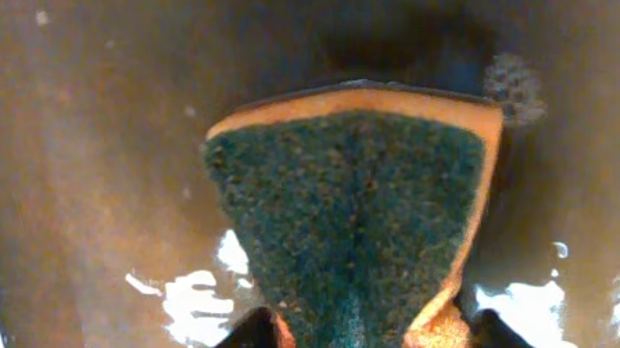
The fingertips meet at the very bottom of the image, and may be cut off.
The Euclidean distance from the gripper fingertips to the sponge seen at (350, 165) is 40 mm.
